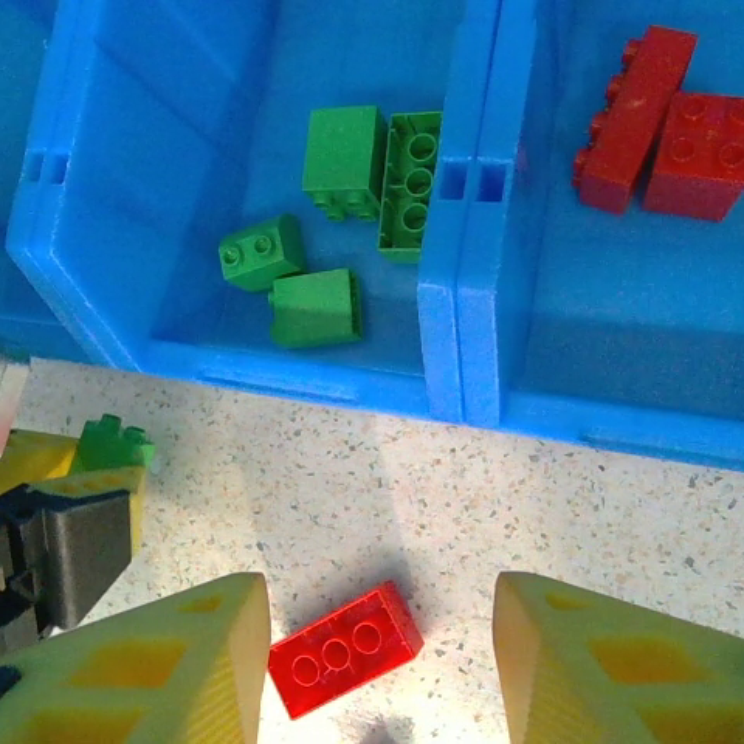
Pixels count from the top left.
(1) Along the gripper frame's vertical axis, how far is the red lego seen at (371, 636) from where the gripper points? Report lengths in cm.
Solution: Down: 13.7 cm
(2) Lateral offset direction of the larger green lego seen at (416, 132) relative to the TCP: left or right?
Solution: Right
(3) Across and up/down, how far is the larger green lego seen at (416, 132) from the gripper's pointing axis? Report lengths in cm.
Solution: Right: 1.8 cm; up: 5.1 cm
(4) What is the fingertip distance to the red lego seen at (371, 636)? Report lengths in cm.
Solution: Roughly 17.6 cm
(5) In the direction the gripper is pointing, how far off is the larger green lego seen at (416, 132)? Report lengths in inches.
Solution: Roughly 9.1 in
